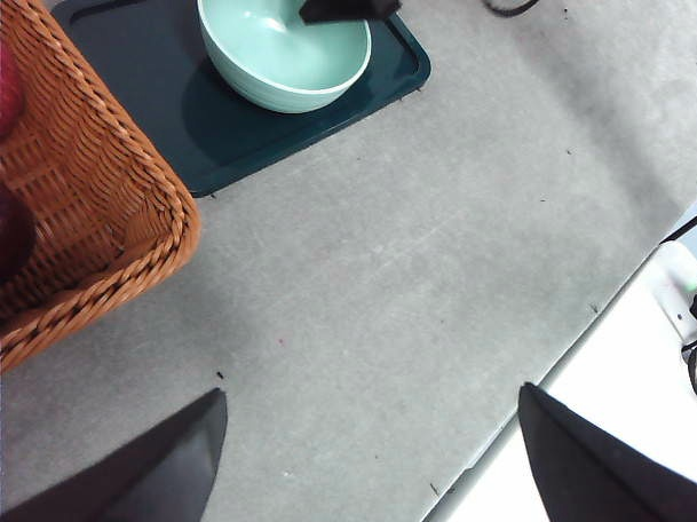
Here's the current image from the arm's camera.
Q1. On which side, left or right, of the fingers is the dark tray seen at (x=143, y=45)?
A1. left

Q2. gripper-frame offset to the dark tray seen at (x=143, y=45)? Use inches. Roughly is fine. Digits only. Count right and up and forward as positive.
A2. (-7, 4, 12)

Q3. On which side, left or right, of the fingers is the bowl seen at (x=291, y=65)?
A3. left

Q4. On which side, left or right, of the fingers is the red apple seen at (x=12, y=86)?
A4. left

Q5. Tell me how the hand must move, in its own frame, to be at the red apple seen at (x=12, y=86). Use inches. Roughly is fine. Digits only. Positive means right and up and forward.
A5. (-8, 3, 7)

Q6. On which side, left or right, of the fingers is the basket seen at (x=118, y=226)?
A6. left

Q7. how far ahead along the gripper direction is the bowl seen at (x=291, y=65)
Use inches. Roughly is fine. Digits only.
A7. 13

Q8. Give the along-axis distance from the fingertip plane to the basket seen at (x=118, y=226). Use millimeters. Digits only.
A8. 196

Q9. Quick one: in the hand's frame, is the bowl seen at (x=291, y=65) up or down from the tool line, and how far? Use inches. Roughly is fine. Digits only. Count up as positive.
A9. 3

